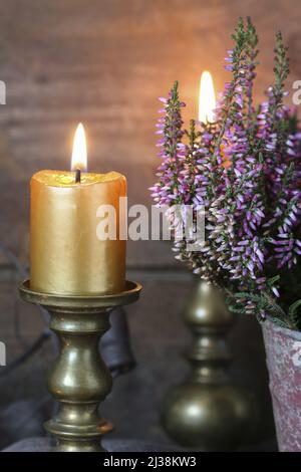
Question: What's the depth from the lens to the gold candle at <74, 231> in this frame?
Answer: 745 mm

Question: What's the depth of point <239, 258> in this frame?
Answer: 750 mm

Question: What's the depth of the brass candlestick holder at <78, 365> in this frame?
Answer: 766 mm

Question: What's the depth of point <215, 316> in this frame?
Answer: 1035 mm

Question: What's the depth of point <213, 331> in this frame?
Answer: 1043 mm

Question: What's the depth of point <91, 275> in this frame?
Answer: 748 mm

